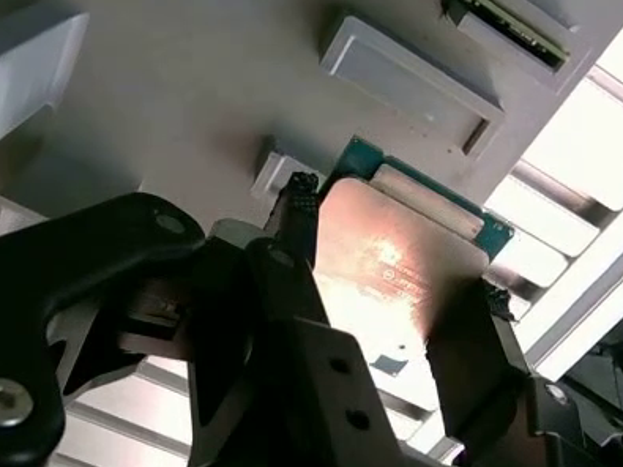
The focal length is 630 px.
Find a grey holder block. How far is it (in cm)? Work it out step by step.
Pixel: (363, 56)
Edge pixels: (333, 39), (494, 135)
Span in pixels = sqrt((494 - 333)^2 + (135 - 39)^2) = 187 px
Actual span: about 5.7 cm
Depth = focal length * actual span / span in pixels = 630 * 5.7 / 187 = 19.2 cm
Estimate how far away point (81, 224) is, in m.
0.10
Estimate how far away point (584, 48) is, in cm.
16.8
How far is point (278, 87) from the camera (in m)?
0.20
